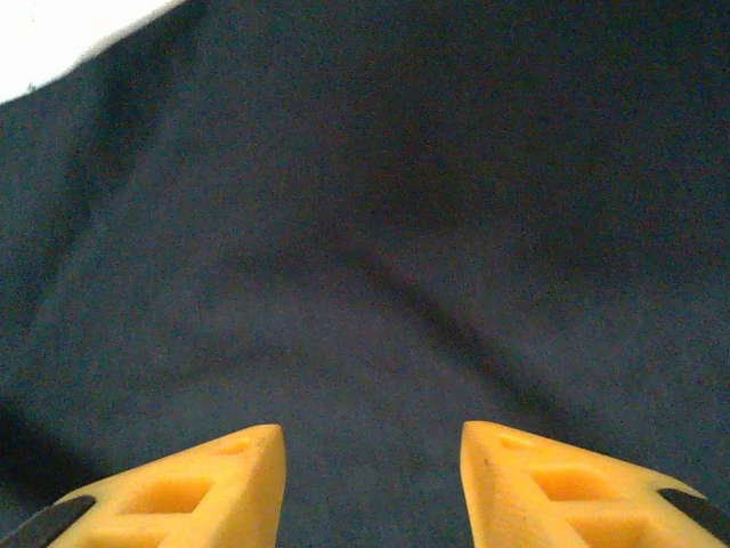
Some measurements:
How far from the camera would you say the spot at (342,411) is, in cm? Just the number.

14.9

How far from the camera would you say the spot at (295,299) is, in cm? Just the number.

15.1

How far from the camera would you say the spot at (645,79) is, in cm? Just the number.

12.4

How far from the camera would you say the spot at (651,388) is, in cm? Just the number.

12.7

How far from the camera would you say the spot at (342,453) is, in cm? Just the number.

14.9

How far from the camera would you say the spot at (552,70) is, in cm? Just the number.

12.9

